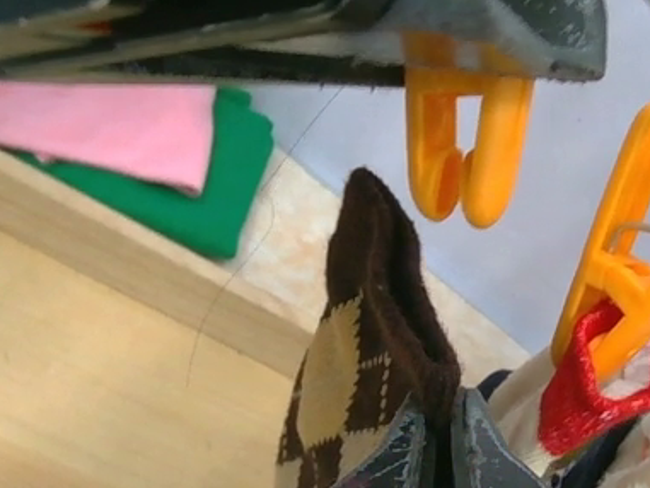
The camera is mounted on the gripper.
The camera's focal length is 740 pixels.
**In three-dimensional space, how far apart are pixel (11, 173) and pixel (111, 144)? Reply in plain English.**
They're about 0.090 m apart.

**In three-dimensional space, how far apart are pixel (205, 164) and pixel (640, 333)? Reply in plain English.**
They're about 0.489 m apart.

**In three-dimensional space, how far apart are pixel (214, 69) and pixel (510, 241)? Reply in plain English.**
They're about 0.578 m apart.

**Give the depth of pixel (111, 144) relative to the camera. Reply in plain English.**
Somewhere near 0.562 m.

**depth from camera for pixel (640, 333)
Reply in plain English.**
It's roughly 0.135 m from the lens.

